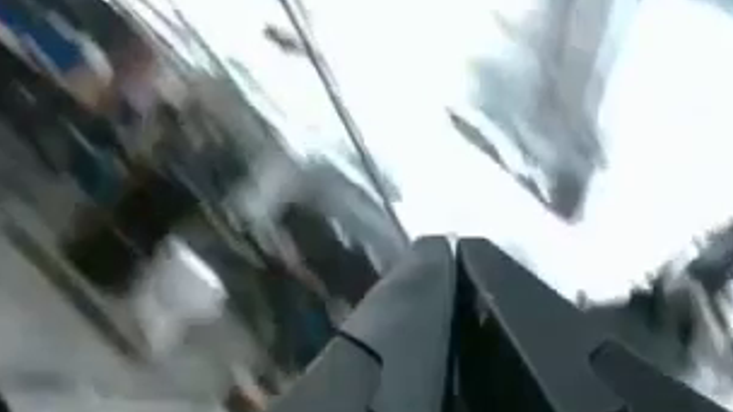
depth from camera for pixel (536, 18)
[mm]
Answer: 3232 millimetres, roughly.
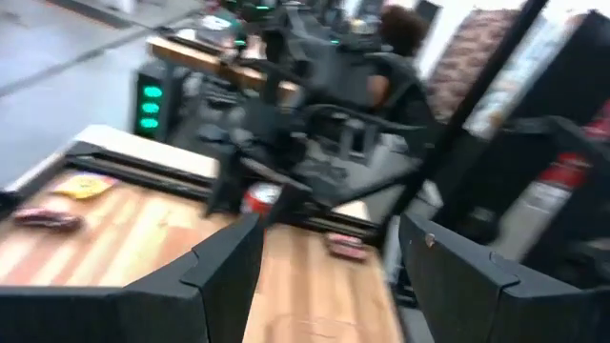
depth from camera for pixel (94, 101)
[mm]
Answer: 2435 millimetres, roughly.
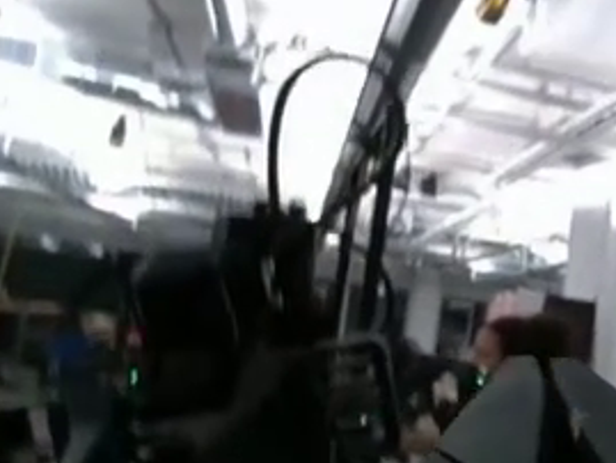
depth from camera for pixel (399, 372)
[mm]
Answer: 366 millimetres, roughly.
